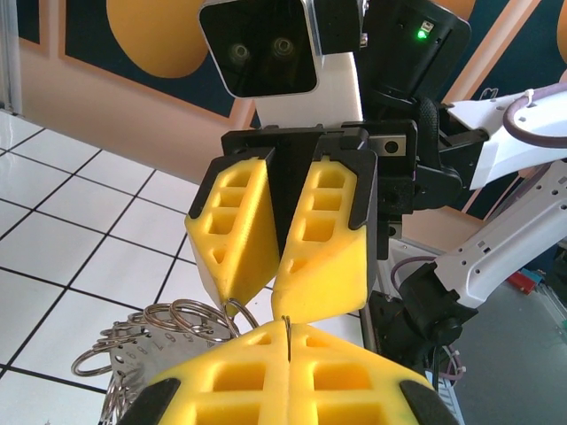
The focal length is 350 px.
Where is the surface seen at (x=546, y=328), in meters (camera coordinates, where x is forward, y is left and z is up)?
(0.744, -0.567, -0.244)

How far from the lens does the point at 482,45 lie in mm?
578

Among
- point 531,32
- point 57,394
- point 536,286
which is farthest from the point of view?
point 536,286

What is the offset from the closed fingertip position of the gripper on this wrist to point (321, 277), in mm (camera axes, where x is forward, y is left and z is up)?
(18, -11, 14)

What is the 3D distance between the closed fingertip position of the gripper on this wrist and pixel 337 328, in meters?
0.46

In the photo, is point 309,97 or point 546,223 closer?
point 309,97

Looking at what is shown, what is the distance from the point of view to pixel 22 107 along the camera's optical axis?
2.222 feet

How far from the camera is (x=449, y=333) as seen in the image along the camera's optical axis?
17.35 inches

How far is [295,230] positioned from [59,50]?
2.317ft

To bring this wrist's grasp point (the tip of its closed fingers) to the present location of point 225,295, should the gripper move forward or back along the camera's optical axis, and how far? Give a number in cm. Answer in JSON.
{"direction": "forward", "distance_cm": 2.0}

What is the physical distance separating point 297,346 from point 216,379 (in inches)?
0.73

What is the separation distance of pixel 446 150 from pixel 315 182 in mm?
153

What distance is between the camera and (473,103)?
0.30 metres

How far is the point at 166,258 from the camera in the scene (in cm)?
49.8

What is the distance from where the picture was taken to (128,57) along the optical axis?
24.43 inches

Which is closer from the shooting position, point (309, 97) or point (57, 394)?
point (309, 97)

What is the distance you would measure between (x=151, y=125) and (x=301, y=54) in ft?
2.02

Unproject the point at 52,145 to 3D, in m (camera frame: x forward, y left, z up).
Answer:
(0.587, 0.387, 0.116)

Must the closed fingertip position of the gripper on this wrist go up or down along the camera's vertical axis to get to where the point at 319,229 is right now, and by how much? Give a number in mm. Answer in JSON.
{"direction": "up", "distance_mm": 29}

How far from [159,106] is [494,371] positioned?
0.76 metres

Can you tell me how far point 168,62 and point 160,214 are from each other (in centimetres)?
28.0

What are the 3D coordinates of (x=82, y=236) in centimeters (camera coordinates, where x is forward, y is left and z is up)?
(47.1, 27.0, -3.0)

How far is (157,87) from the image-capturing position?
0.65 metres

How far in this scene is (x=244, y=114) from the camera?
66.9cm

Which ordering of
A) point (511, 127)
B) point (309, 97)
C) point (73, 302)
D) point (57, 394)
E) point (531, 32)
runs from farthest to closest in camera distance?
1. point (531, 32)
2. point (73, 302)
3. point (57, 394)
4. point (511, 127)
5. point (309, 97)

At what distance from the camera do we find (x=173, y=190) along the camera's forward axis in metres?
0.62

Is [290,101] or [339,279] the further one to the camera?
[290,101]
